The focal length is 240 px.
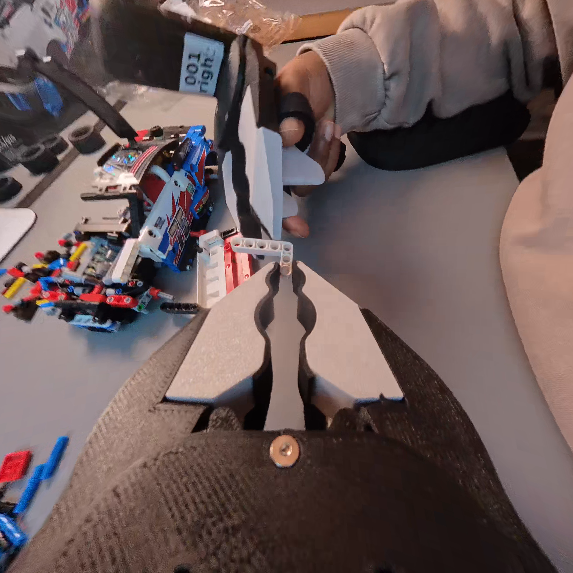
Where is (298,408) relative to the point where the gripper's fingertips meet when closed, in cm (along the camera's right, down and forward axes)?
(0.8, 9.7, 1.0)

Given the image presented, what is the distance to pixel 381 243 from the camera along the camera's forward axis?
0.220 m

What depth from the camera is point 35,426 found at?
0.586ft

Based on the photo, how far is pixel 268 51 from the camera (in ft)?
1.449

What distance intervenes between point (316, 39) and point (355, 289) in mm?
572

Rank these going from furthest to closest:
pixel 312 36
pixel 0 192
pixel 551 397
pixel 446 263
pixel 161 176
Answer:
1. pixel 312 36
2. pixel 0 192
3. pixel 161 176
4. pixel 446 263
5. pixel 551 397

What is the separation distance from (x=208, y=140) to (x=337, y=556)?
32.5 centimetres

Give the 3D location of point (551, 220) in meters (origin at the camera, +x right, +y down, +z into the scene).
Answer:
(0.179, -0.044, 0.162)

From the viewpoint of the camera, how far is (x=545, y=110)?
0.893ft

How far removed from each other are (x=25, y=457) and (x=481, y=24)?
1.610ft

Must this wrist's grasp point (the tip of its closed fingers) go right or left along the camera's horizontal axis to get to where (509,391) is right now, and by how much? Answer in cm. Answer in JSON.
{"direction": "right", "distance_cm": 14.0}

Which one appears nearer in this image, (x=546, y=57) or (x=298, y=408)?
(x=298, y=408)

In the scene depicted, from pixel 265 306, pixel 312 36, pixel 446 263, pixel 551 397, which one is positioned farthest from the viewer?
pixel 312 36

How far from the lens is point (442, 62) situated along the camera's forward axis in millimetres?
220

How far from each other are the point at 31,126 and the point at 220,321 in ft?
1.879

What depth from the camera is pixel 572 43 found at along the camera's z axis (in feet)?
0.633

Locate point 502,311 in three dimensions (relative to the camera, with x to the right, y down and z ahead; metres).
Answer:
(0.158, 0.018, 0.176)

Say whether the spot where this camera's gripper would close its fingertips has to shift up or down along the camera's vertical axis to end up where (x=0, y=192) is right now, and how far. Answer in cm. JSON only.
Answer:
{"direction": "up", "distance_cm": 11.5}

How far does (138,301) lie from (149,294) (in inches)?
0.41

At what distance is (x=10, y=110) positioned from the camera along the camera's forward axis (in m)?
0.372

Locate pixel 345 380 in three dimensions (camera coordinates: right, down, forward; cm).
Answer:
(1.7, 2.7, 6.9)

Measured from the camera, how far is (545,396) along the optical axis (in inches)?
5.72

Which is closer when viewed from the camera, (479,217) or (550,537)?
(550,537)

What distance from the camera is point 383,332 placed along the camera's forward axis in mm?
85

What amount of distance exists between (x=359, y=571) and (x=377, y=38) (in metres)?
0.311

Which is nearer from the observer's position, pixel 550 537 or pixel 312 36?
pixel 550 537

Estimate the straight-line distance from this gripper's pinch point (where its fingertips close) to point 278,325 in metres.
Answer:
0.063
